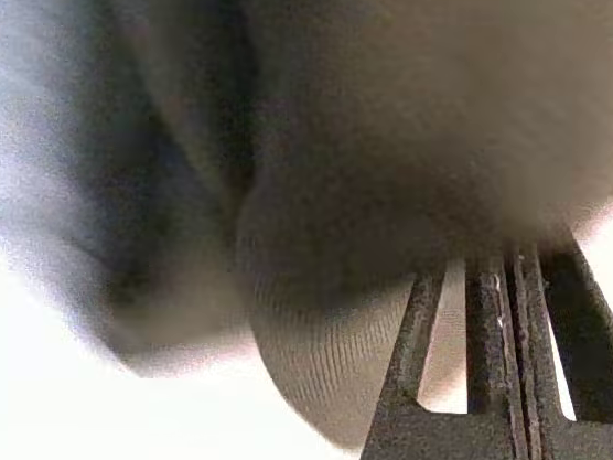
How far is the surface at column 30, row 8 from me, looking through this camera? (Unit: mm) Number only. 145
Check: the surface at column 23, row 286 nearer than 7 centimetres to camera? no
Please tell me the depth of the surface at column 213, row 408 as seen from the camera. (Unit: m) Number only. 0.201
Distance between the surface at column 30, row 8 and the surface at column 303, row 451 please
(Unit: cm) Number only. 14.7
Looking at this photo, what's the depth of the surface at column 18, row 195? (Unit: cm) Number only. 15.4
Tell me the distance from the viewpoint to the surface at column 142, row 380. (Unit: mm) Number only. 183
